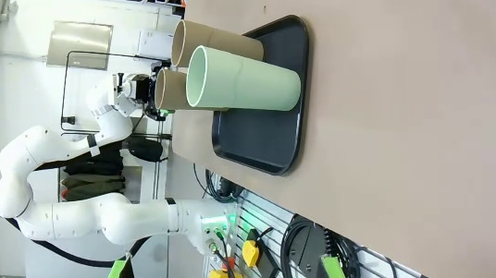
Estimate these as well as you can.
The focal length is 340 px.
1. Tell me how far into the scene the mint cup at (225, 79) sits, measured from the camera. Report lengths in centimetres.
In camera coordinates, the mint cup at (225, 79) has a depth of 43.4 centimetres.
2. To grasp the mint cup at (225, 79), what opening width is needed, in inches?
The width of the mint cup at (225, 79) is 2.8 inches.
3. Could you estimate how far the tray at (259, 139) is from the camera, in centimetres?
The tray at (259, 139) appears at a camera distance of 61.0 centimetres.
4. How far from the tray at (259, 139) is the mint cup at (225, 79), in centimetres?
The real-world distance between the mint cup at (225, 79) and the tray at (259, 139) is approximately 19.9 centimetres.
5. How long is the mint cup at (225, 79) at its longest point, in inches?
The span of the mint cup at (225, 79) along its longest direction is 6.8 inches.
